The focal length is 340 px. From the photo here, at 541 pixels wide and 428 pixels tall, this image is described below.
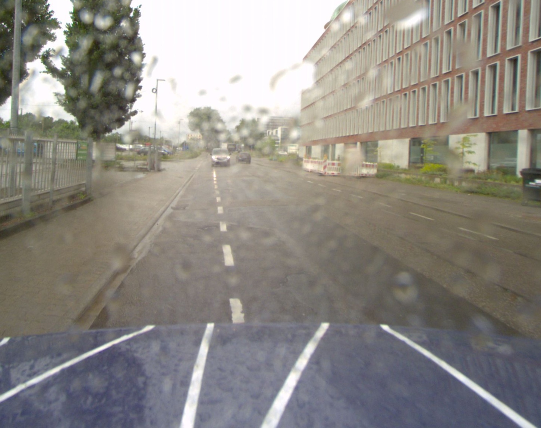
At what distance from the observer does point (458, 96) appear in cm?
2358

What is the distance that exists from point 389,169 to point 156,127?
18476mm

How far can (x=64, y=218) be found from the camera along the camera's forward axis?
6791 millimetres

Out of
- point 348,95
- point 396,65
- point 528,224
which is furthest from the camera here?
point 348,95

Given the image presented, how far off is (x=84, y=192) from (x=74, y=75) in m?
13.7

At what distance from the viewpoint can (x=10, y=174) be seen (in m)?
5.49

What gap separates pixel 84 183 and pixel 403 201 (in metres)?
11.9

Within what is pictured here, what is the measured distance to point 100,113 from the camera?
1847 cm

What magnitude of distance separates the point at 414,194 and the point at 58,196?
15.7 meters

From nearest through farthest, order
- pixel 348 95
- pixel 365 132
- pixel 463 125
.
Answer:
pixel 463 125, pixel 365 132, pixel 348 95

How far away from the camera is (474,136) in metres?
22.7

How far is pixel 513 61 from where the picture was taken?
1934cm

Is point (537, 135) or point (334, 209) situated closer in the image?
point (334, 209)

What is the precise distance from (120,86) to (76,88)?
2.70 meters

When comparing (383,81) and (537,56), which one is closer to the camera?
(537,56)

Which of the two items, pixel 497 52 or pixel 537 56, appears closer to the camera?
pixel 537 56

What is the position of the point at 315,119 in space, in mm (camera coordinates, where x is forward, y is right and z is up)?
(60112, 7537, 16611)

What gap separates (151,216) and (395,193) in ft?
41.4

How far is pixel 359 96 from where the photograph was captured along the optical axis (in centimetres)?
4021

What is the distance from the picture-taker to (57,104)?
59.3 feet

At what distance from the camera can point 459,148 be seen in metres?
23.9

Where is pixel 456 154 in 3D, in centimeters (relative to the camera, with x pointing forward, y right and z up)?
(2427, 1184, 405)

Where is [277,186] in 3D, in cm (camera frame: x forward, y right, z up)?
(1659, 22, 133)
